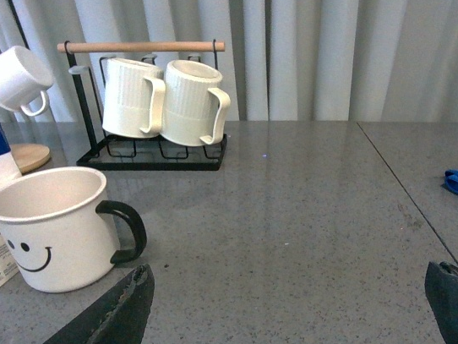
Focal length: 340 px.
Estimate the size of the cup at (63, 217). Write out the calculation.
Real size ≈ 12.0 cm
Edge pixels: (38, 172), (99, 278)
Size in pixels = √((99 - 38)² + (278 - 172)²) = 122 px
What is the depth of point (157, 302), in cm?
29.7
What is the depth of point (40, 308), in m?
0.293
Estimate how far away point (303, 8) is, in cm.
64.8
